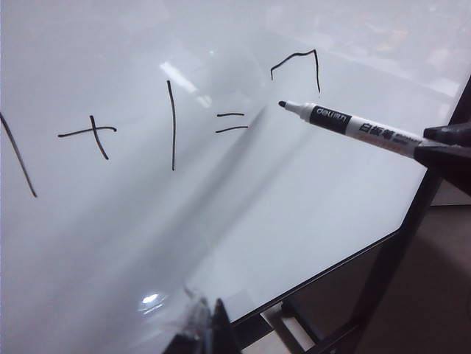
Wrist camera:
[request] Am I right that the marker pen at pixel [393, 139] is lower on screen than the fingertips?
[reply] No.
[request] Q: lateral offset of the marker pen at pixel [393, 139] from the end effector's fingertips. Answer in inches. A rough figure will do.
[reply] Approximately 4 inches right.
